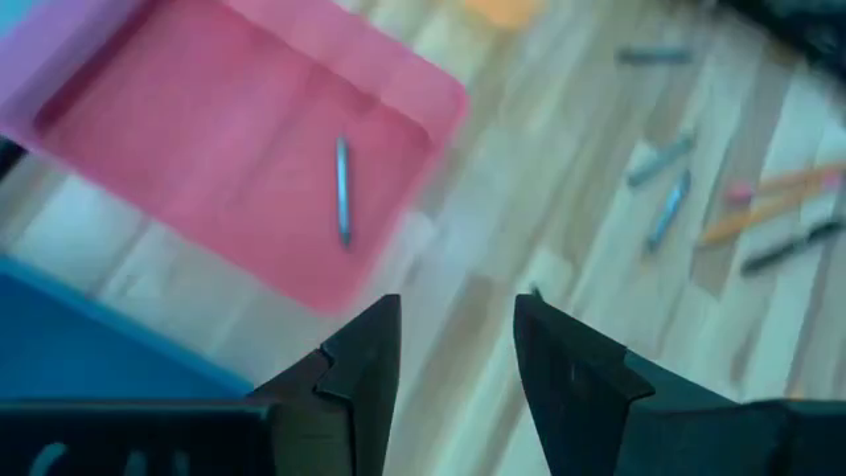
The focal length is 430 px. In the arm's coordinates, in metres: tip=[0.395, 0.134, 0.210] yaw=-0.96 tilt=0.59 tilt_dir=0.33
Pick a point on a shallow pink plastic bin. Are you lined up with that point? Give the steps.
Shallow pink plastic bin: pixel (251, 158)
Spot straight below the gripper: (387, 329)
Offset right in the image ≈ -0.107 m
Offset up in the image ≈ 0.128 m
Image right, in the arm's axes = (cos(yaw), sin(yaw)) = (cos(-0.96), sin(-0.96)) = (0.574, -0.819)
Image up, in the arm's axes = (-sin(yaw), cos(yaw)) = (0.819, 0.574)
Move = offset right * image right + offset up * image up = -0.107 * (0.574, -0.819) + 0.128 * (0.819, 0.574) = (0.043, 0.161) m
Goal = tip + move = (0.395, 0.134) + (0.043, 0.161) = (0.438, 0.295) m
Length of the move = sqrt(0.043^2 + 0.161^2) = 0.167 m
Lined up (within 0.02 m)? 0.167 >= 0.02, so no
